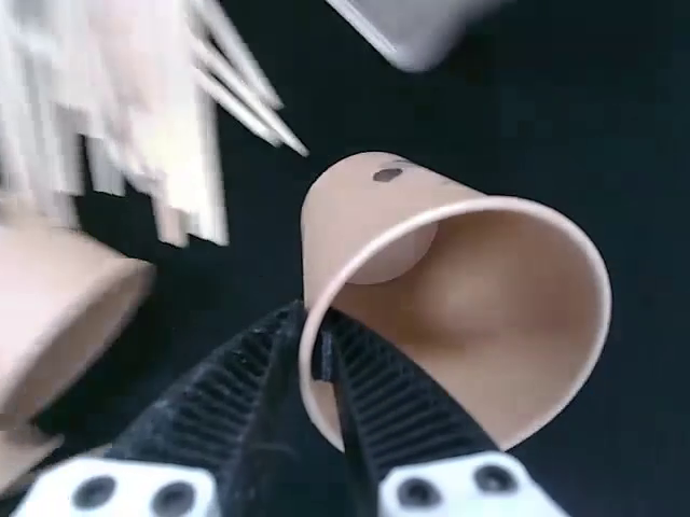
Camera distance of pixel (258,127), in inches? That's 8.7 in.
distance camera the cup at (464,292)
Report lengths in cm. It's roughly 18.2 cm from the lens.
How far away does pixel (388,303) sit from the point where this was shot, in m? Looks like 0.200 m.
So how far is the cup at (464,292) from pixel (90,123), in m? They're about 0.167 m apart.
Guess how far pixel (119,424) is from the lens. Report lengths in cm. About 22.0 cm.
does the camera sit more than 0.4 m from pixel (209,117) No.
